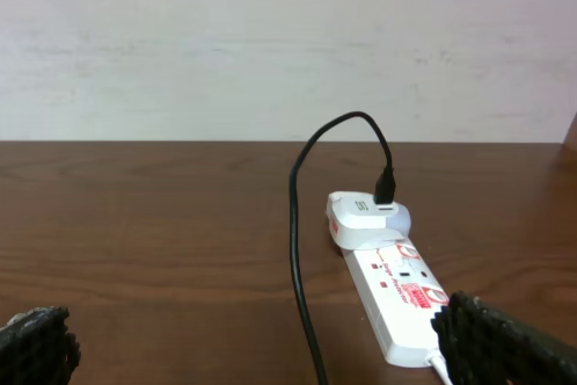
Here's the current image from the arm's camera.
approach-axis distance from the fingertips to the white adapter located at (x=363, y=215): 22.8 centimetres
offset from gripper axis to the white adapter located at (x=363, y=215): right: 10.6 centimetres; down: 8.1 centimetres
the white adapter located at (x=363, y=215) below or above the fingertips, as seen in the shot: above
